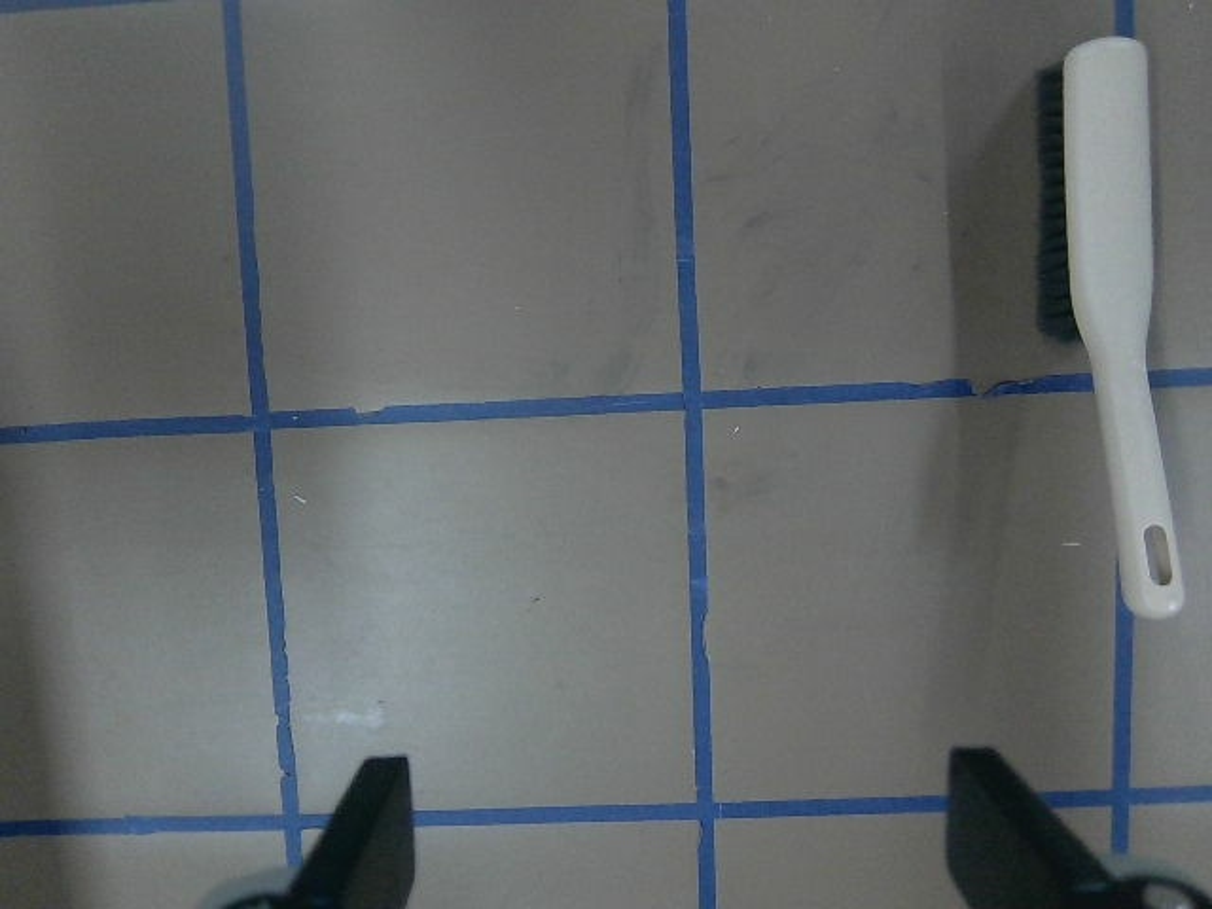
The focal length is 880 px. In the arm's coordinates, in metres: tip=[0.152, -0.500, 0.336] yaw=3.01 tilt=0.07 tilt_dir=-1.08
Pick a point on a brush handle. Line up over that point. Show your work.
Brush handle: at (1150, 576)
Where the gripper would land: (659, 537)
Offset right in the picture ≈ 0.226 m
Offset up in the picture ≈ -0.009 m
Picture right, in the arm's axes = (cos(yaw), sin(yaw)) = (cos(3.01), sin(3.01)) = (-0.991, 0.131)
Picture up, in the arm's axes = (-sin(yaw), cos(yaw)) = (-0.131, -0.991)
Move = offset right × picture right + offset up × picture up = 0.226 × (-0.991, 0.131) + (-0.009) × (-0.131, -0.991) = (-0.223, 0.039) m
New position = tip + move = (0.152, -0.500) + (-0.223, 0.039) = (-0.071, -0.461) m
Length of the move = √((-0.223)² + 0.039²) = 0.226 m
Lined up before moving (within 0.02 m)? 0.226 ≥ 0.02, so no
